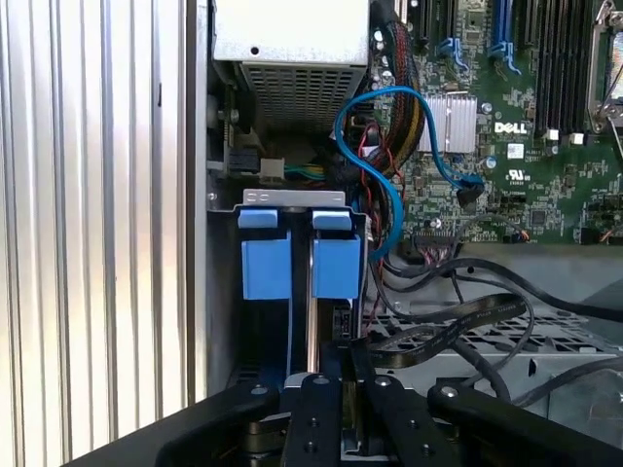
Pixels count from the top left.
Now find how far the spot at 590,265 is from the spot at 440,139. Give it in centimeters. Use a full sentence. A straight line from the spot at 440,139 to the spot at 590,265 would be 17.6 cm long.
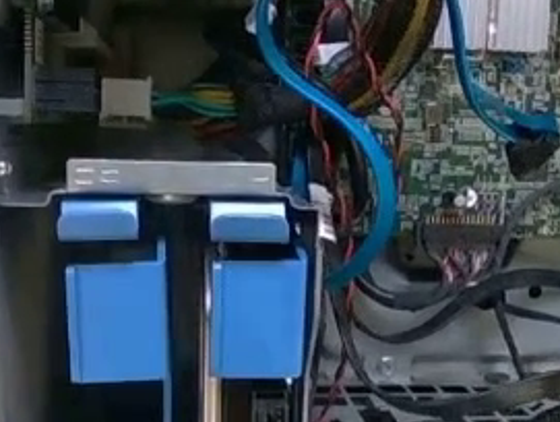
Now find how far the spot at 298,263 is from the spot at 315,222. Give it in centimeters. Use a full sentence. A straight line from the spot at 315,222 to the spot at 298,263 would be 1.0 cm long.
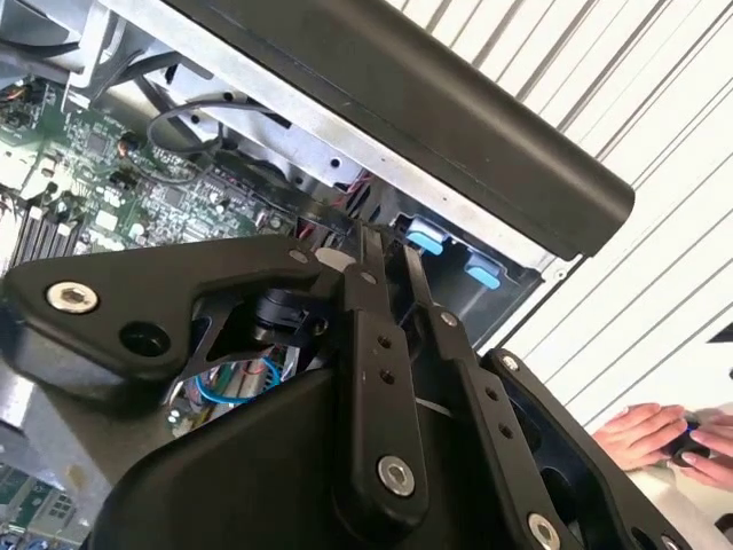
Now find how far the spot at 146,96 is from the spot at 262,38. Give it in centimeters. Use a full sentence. A straight line from the spot at 262,38 to the spot at 146,96 would be 20.3 cm long.
